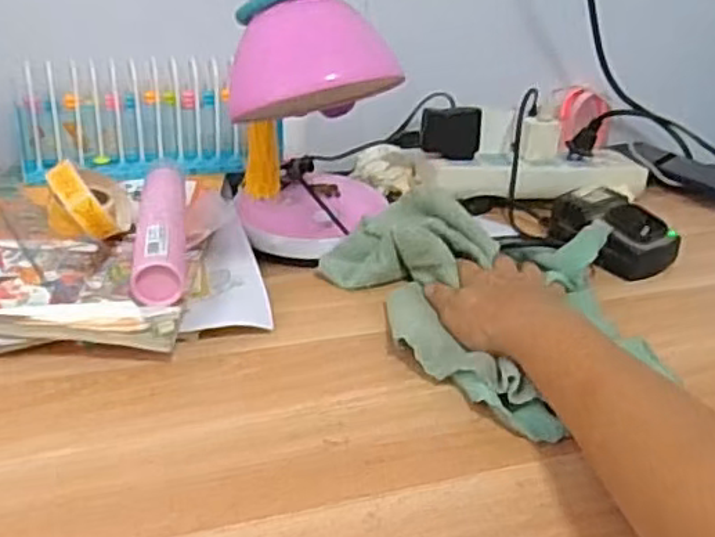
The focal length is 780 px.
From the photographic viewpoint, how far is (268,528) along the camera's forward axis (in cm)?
39.4

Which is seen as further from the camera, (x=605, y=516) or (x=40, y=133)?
(x=40, y=133)

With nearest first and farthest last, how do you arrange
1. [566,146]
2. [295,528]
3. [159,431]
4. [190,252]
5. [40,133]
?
1. [295,528]
2. [159,431]
3. [190,252]
4. [40,133]
5. [566,146]

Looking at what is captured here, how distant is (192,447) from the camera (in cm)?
44.2

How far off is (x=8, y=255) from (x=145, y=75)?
20.5 centimetres

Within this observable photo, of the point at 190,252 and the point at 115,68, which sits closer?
the point at 190,252

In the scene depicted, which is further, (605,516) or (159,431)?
(159,431)

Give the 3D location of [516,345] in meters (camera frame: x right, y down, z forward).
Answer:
(0.098, 0.047, 0.474)

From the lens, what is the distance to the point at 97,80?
664mm

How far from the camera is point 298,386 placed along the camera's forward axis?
19.37 inches

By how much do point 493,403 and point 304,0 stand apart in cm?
26.6

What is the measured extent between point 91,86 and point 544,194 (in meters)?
0.416

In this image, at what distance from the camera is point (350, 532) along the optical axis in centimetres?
39.6

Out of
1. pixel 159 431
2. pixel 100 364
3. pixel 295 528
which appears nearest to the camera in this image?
pixel 295 528

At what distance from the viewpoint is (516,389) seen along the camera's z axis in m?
0.469

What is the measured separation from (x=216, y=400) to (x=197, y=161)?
0.300 meters

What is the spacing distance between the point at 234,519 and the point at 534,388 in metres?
0.191

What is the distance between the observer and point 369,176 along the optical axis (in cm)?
75.0

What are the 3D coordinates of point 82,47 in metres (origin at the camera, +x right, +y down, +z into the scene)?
(-0.234, -0.188, 0.677)

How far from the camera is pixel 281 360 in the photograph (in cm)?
51.5

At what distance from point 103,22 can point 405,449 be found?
453 millimetres

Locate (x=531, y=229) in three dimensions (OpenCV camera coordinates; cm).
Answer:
(16.2, -3.6, 71.8)

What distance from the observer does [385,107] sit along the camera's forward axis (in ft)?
2.626
